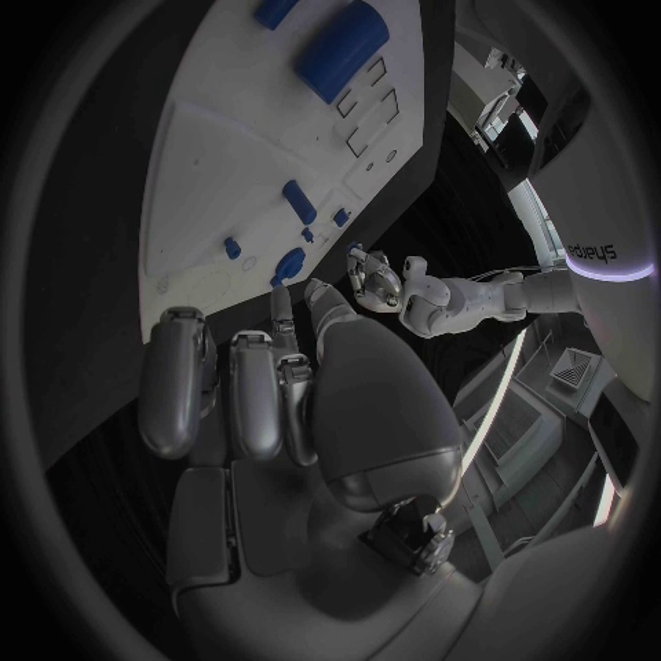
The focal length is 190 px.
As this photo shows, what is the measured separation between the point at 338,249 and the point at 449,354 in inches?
46.62

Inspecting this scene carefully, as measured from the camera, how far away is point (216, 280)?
0.208 metres

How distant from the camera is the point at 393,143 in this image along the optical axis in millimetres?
211

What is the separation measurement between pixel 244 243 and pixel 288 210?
0.056 m

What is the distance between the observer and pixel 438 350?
47.58 inches

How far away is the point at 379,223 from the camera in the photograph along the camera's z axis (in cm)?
56.7

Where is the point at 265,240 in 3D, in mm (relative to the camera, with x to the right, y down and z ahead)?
(-71, -84, 201)

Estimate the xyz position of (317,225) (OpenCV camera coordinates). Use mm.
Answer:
(-14, -141, 291)

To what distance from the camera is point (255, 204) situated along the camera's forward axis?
0.479ft

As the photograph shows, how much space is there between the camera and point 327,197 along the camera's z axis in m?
0.240

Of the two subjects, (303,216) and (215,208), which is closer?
(215,208)

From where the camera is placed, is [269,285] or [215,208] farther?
[269,285]

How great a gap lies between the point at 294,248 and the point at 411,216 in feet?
4.311

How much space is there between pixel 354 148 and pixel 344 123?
28 mm

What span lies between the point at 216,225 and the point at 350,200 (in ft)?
0.763

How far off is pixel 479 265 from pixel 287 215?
5.330ft

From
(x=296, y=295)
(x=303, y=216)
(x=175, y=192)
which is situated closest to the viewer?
(x=175, y=192)

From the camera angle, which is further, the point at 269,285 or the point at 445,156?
the point at 445,156

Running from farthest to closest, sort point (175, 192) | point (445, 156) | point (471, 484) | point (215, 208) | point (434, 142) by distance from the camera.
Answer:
1. point (471, 484)
2. point (445, 156)
3. point (434, 142)
4. point (215, 208)
5. point (175, 192)

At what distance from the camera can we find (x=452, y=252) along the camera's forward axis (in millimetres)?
1206

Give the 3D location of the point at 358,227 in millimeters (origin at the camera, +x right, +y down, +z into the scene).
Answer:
(88, -218, 460)

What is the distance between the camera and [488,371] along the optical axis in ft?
6.584

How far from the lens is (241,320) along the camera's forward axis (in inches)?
15.08
